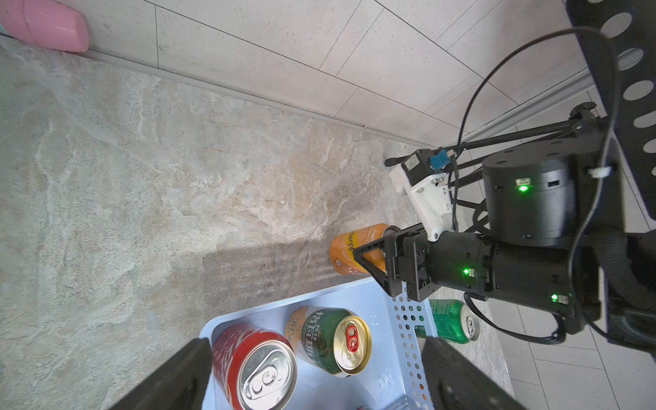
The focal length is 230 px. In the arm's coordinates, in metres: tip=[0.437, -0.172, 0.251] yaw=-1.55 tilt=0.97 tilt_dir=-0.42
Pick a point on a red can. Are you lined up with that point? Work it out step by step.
Red can: pixel (256, 370)
Going straight down, the gripper lands at: (226, 324)
Error right in the picture: about 0.016 m
Error up in the picture: about -0.031 m
Picture right, in the arm's axes = (cos(yaw), sin(yaw)) = (cos(-1.55), sin(-1.55)) = (0.021, -1.000)
Picture up, in the arm's axes = (-sin(yaw), cos(yaw)) = (1.000, 0.021)
Move = error right * picture right + error up * picture up = 0.016 * (0.021, -1.000) + (-0.031) * (1.000, 0.021) = (-0.031, -0.017) m
Target = tip + move = (0.437, -0.172) + (-0.031, -0.017) = (0.406, -0.189) m
Length of the move = sqrt((-0.031)^2 + (-0.017)^2) = 0.035 m
Lined up (within 0.02 m)? 0.035 >= 0.02, so no
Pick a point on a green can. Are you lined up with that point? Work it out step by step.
Green can: pixel (456, 322)
Going straight down, the gripper lands at: (226, 324)
Error right in the picture: about 0.337 m
Error up in the picture: about -0.005 m
Picture right, in the arm's axes = (cos(yaw), sin(yaw)) = (cos(-1.55), sin(-1.55)) = (0.021, -1.000)
Picture up, in the arm's axes = (-sin(yaw), cos(yaw)) = (1.000, 0.021)
Move = error right * picture right + error up * picture up = 0.337 * (0.021, -1.000) + (-0.005) * (1.000, 0.021) = (0.002, -0.337) m
Target = tip + move = (0.437, -0.172) + (0.002, -0.337) = (0.439, -0.509) m
Length of the move = sqrt(0.002^2 + (-0.337)^2) = 0.337 m
Lined up (within 0.02 m)? 0.337 >= 0.02, so no
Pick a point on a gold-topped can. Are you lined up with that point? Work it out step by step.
Gold-topped can: pixel (329, 335)
Going straight down, the gripper lands at: (226, 324)
Error right in the picture: about 0.093 m
Error up in the picture: about -0.010 m
Picture right, in the arm's axes = (cos(yaw), sin(yaw)) = (cos(-1.55), sin(-1.55)) = (0.021, -1.000)
Picture up, in the arm's axes = (-sin(yaw), cos(yaw)) = (1.000, 0.021)
Move = error right * picture right + error up * picture up = 0.093 * (0.021, -1.000) + (-0.010) * (1.000, 0.021) = (-0.008, -0.093) m
Target = tip + move = (0.437, -0.172) + (-0.008, -0.093) = (0.429, -0.265) m
Length of the move = sqrt((-0.008)^2 + (-0.093)^2) = 0.093 m
Lined up (within 0.02 m)? 0.093 >= 0.02, so no
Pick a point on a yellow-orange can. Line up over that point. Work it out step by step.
Yellow-orange can: pixel (352, 240)
Going straight down, the gripper lands at: (226, 324)
Error right in the picture: about 0.163 m
Error up in the picture: about 0.104 m
Picture right, in the arm's axes = (cos(yaw), sin(yaw)) = (cos(-1.55), sin(-1.55)) = (0.021, -1.000)
Picture up, in the arm's axes = (-sin(yaw), cos(yaw)) = (1.000, 0.021)
Move = error right * picture right + error up * picture up = 0.163 * (0.021, -1.000) + 0.104 * (1.000, 0.021) = (0.107, -0.161) m
Target = tip + move = (0.437, -0.172) + (0.107, -0.161) = (0.544, -0.333) m
Length of the move = sqrt(0.107^2 + (-0.161)^2) = 0.193 m
Lined up before the move (within 0.02 m)? 0.193 >= 0.02, so no
